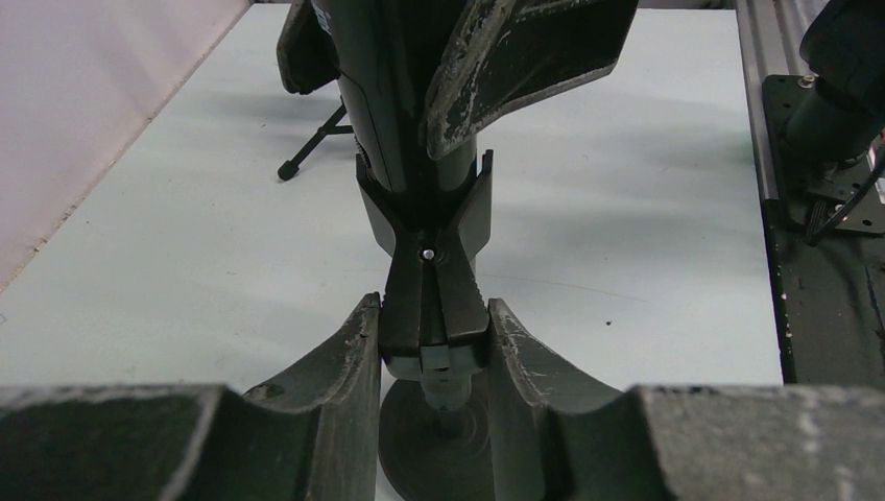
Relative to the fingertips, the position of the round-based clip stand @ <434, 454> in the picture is lower.
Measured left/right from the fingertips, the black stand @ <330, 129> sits 12 cm left.
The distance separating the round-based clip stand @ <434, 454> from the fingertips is 19 cm.
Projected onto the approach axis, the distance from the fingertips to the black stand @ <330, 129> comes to 32 cm.
